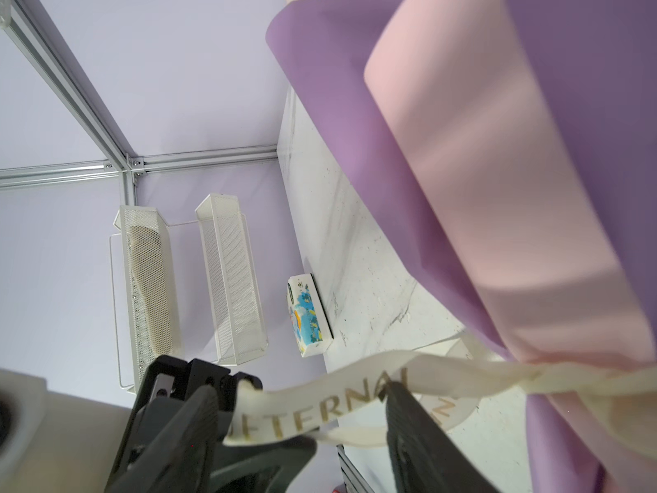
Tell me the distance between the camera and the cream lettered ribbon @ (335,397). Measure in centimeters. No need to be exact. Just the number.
9

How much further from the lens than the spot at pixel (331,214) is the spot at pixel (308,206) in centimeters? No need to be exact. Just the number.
11

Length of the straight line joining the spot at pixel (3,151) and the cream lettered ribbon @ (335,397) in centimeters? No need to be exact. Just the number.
82

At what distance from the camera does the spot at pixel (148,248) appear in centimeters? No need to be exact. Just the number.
51

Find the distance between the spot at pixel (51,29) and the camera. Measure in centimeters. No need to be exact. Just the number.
34

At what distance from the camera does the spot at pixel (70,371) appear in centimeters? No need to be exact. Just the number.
53

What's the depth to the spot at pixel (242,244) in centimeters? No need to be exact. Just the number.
58

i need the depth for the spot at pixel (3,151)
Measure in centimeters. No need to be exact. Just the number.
49

